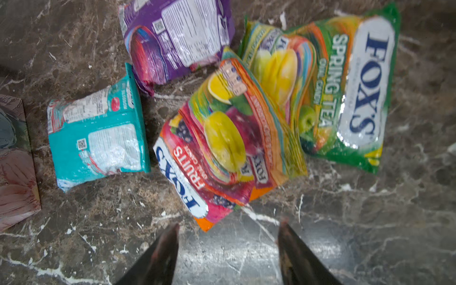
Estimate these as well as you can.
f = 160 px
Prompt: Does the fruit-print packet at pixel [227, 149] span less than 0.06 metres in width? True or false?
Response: false

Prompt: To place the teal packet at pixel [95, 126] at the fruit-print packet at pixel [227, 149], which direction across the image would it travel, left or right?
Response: right

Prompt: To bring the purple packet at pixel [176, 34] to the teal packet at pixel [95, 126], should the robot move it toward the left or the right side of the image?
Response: left

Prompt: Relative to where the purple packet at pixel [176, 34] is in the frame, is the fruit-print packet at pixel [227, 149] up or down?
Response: down

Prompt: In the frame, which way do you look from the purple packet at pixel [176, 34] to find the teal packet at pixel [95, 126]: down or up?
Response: down

